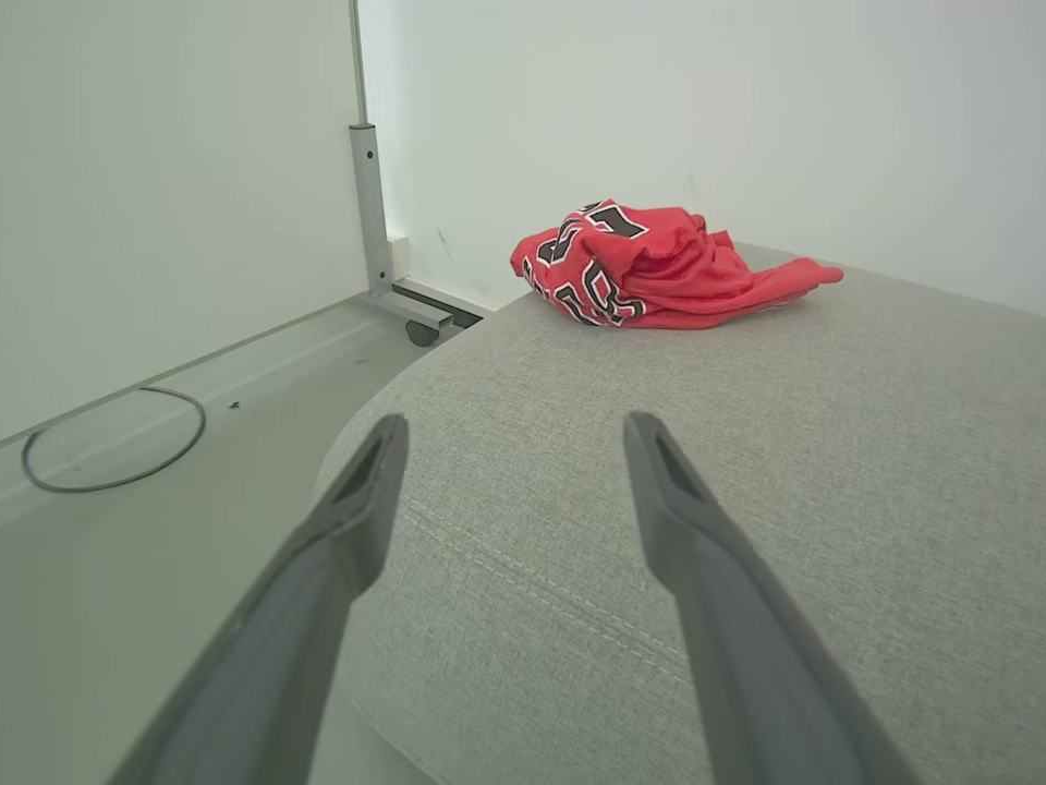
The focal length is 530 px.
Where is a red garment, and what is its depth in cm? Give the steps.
Pixel: (632, 268)
Endpoints: (672, 327), (681, 209)
Span in the image = sqrt((681 - 672)**2 + (327 - 209)**2) = 118 px
Actual span ~ 8.4 cm
Depth = focal length * actual span / span in the image = 530 * 8.4 / 118 = 37.7 cm
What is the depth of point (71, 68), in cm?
57.2
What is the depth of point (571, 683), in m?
0.23
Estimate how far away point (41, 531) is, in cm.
62.8
